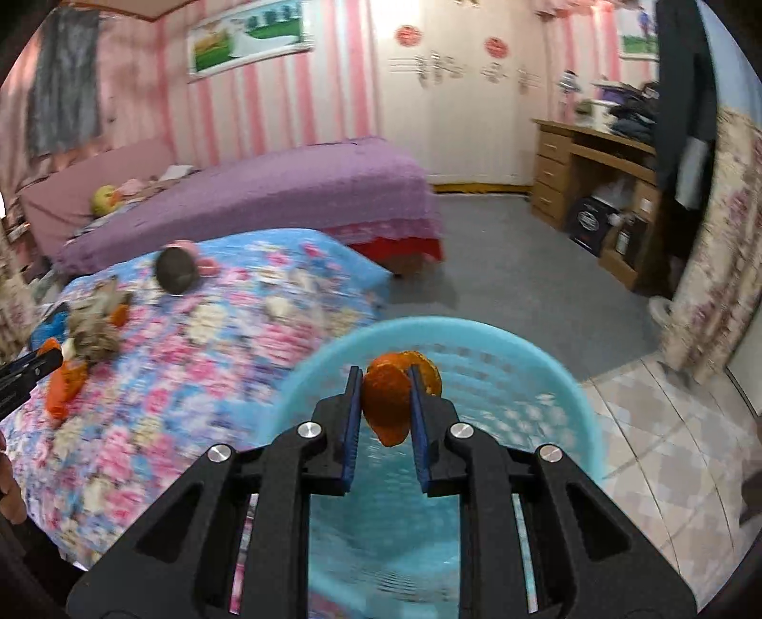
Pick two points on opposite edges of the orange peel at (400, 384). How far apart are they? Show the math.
Physical size ≈ 3.9 cm
Edge pixels: (368, 425), (424, 355)
Apparent size = √((424 - 368)² + (425 - 355)²) = 90 px
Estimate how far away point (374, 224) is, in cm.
104.2
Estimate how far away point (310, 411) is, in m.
0.228
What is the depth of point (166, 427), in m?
0.187
